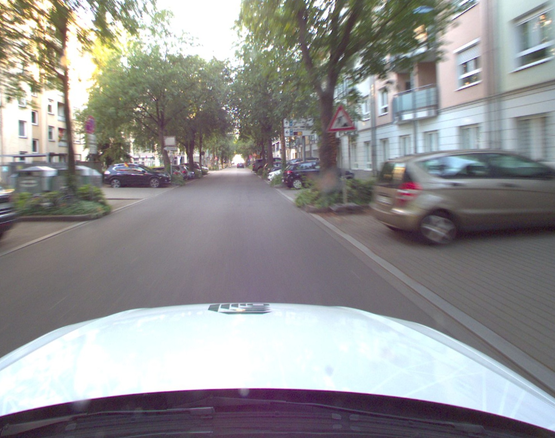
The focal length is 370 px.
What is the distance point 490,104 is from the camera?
527 inches

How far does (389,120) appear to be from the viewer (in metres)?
22.0

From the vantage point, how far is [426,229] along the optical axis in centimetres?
675

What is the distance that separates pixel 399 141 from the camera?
21033mm

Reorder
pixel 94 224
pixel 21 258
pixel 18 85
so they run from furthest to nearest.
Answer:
pixel 18 85 → pixel 94 224 → pixel 21 258

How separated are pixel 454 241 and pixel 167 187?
2151cm

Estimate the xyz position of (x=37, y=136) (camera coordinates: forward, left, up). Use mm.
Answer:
(33497, 23647, 7897)

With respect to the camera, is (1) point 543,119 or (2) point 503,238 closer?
(2) point 503,238

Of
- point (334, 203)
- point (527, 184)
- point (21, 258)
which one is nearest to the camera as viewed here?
point (21, 258)

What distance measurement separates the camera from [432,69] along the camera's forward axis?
18.3 meters

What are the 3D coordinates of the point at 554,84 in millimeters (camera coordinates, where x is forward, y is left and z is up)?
(10845, -7538, 3730)

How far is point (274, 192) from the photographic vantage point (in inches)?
746

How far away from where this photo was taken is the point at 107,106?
2335 cm

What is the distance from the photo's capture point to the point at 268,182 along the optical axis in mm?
28325

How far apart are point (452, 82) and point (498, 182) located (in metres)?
10.6

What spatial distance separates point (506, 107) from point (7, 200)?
47.4 ft

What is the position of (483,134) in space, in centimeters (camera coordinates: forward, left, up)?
(1403, -725, 308)

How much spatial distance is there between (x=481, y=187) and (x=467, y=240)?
934 millimetres

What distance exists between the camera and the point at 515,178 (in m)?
6.85

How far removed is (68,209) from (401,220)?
9.44 meters

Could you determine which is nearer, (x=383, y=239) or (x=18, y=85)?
(x=383, y=239)

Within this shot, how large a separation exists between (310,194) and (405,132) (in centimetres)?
1034
